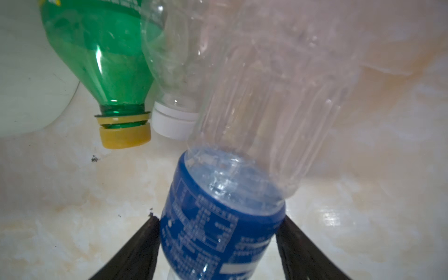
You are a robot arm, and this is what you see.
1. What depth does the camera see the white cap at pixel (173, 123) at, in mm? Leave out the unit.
97
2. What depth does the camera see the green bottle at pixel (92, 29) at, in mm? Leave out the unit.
75
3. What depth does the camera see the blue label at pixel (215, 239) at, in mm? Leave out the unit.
65
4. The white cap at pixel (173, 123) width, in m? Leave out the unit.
0.018
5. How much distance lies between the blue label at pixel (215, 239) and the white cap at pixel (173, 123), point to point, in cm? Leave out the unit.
6.3
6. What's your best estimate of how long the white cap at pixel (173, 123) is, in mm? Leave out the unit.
28
